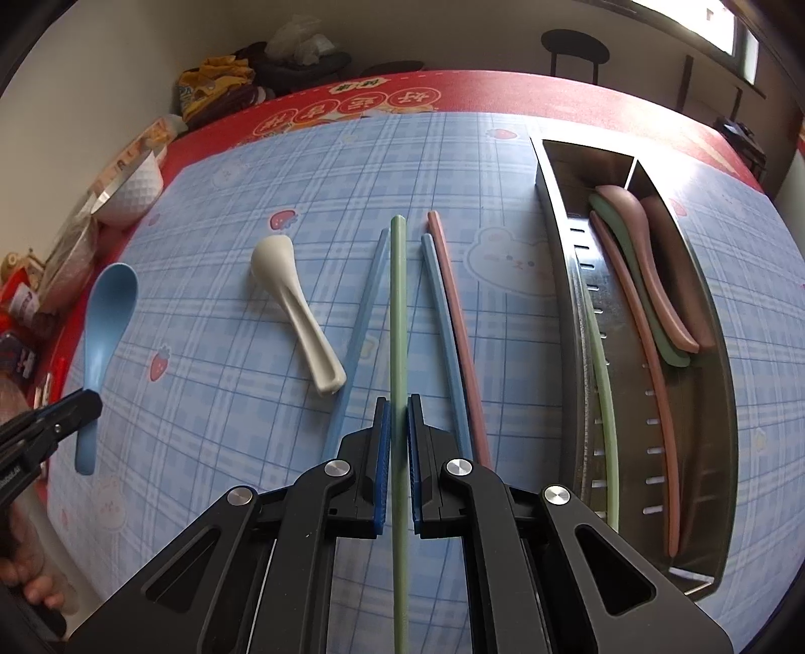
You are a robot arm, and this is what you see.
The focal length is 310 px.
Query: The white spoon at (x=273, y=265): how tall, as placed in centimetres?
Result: 1.9 cm
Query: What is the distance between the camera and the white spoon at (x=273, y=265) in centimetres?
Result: 18.8 cm
